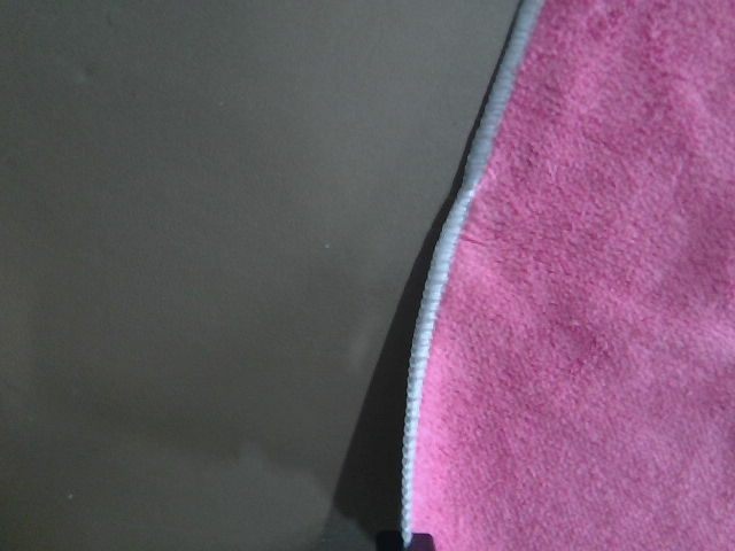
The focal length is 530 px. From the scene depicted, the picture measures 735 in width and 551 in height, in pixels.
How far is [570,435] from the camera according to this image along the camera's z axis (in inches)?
7.09

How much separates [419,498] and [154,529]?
8.6cm

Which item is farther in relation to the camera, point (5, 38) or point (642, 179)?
point (642, 179)

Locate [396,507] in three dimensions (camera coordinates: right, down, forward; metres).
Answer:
(0.010, 0.076, 0.178)

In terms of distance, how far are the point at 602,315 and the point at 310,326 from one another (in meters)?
0.097

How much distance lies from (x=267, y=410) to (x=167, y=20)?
12.4cm

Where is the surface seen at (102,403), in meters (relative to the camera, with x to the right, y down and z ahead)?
(-0.082, 0.039, 0.166)

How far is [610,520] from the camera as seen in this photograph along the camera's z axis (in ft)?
0.603

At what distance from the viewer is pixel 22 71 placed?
0.513ft

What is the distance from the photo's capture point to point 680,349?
7.16 inches

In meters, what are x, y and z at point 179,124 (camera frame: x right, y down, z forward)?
(-0.057, -0.047, 0.162)

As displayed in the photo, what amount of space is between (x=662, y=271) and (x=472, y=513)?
0.340ft

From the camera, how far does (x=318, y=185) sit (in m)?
0.168

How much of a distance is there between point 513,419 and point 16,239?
0.166 meters

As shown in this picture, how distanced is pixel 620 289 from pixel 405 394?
8.0 centimetres

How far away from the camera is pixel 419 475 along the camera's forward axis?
17.6 centimetres

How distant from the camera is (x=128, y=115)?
0.527 feet

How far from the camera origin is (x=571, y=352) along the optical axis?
0.584 feet

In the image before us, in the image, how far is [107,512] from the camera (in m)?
0.168
